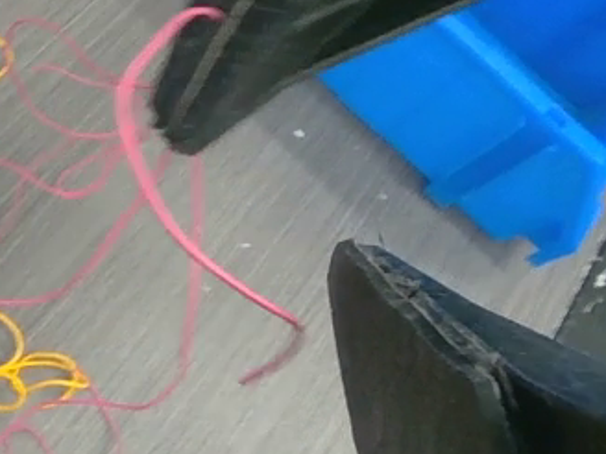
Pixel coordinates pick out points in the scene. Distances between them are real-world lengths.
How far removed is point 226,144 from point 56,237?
4.49 inches

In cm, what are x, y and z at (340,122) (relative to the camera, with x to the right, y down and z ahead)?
(2.1, -6.4, 49.6)

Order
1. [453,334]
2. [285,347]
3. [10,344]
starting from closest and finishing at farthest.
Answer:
[453,334], [10,344], [285,347]

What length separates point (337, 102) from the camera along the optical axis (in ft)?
1.641

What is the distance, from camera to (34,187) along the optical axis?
15.91 inches

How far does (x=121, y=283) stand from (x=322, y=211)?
127 millimetres

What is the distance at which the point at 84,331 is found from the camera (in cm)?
39.2

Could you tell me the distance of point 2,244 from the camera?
387 millimetres

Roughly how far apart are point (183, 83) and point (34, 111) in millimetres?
284

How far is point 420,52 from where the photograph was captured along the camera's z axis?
1.407ft

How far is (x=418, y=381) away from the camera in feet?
0.356

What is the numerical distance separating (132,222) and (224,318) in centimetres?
7.0

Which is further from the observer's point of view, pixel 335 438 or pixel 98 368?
pixel 335 438

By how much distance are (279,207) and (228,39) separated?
0.309 m

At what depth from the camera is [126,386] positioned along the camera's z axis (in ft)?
1.289

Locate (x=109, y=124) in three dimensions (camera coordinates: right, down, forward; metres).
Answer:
(-0.108, -0.057, 0.433)

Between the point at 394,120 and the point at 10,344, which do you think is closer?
the point at 10,344

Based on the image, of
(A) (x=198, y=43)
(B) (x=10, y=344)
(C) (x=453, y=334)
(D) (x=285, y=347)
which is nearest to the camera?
(C) (x=453, y=334)

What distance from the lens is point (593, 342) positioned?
1.694ft

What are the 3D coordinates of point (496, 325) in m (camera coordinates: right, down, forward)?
(0.023, 0.012, 0.107)

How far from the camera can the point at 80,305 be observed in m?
0.395

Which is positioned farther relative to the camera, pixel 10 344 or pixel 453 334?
pixel 10 344

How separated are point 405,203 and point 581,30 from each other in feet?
0.527
